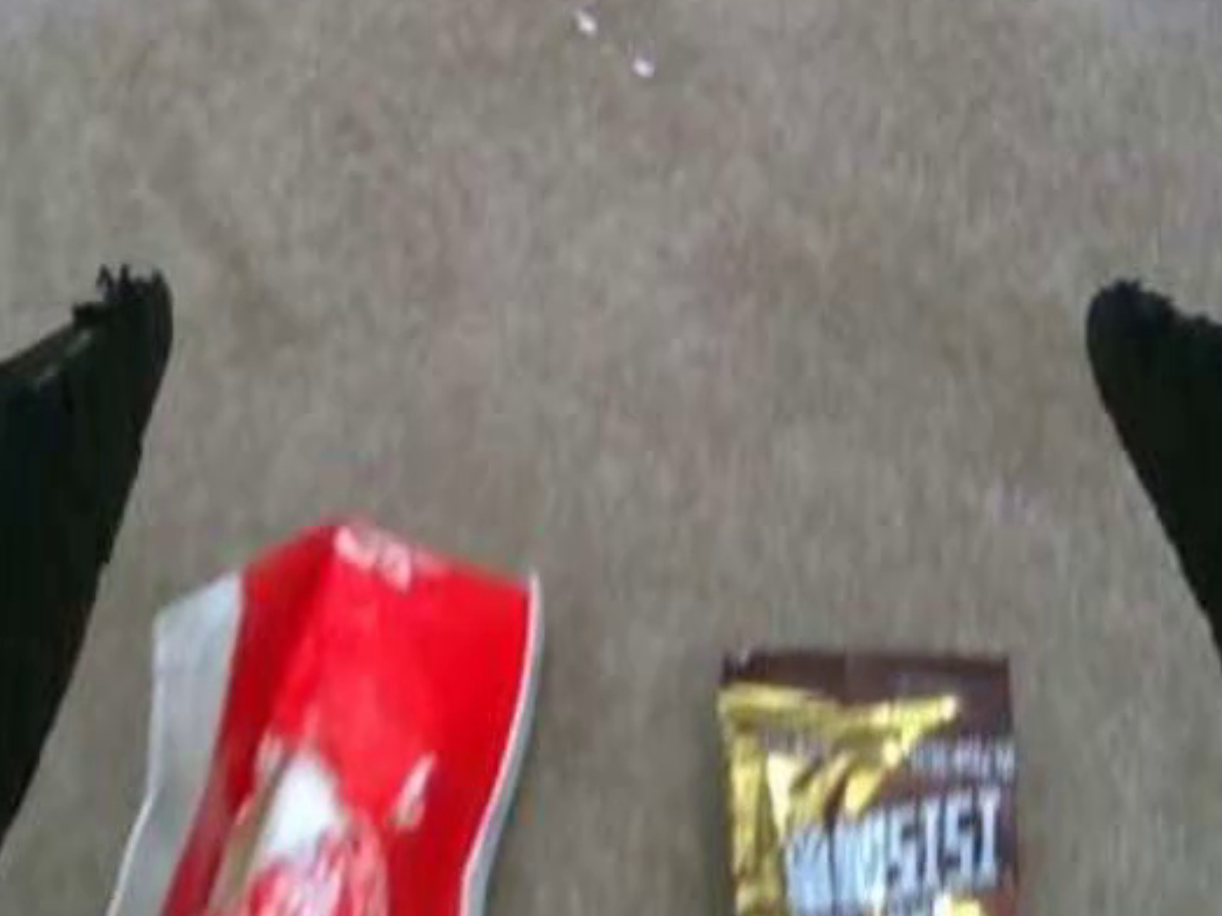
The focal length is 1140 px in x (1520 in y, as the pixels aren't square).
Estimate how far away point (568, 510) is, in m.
0.339
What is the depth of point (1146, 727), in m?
0.308
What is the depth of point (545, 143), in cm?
41.5
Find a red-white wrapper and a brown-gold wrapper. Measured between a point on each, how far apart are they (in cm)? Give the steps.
Red-white wrapper: at (337, 732), depth ≈ 26.1 cm
Brown-gold wrapper: at (868, 760), depth ≈ 28.6 cm
Gap across the image ≈ 12.9 cm
Depth gap = 28.6 - 26.1 = 2.5 cm
Distance = sqrt(gap across the image^2 + depth gap^2) = sqrt(12.9^2 + 2.5^2) = 13.1 cm
